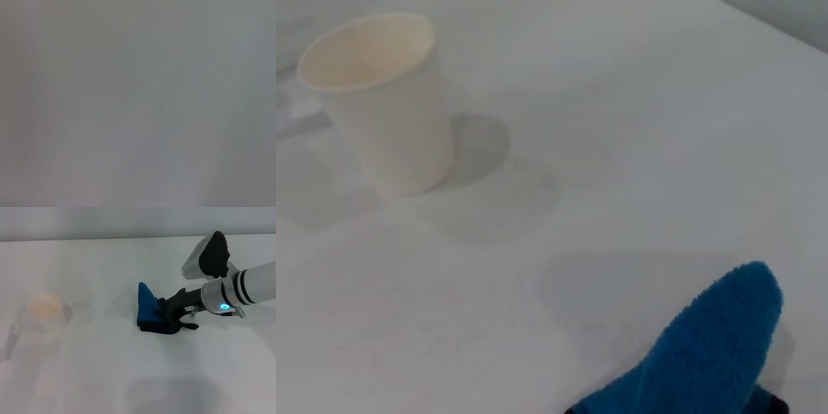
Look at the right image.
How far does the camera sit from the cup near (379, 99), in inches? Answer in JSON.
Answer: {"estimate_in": 10.3}
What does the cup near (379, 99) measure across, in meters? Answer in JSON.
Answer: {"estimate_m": 0.060}
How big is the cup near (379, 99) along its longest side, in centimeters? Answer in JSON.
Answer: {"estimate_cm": 9.3}
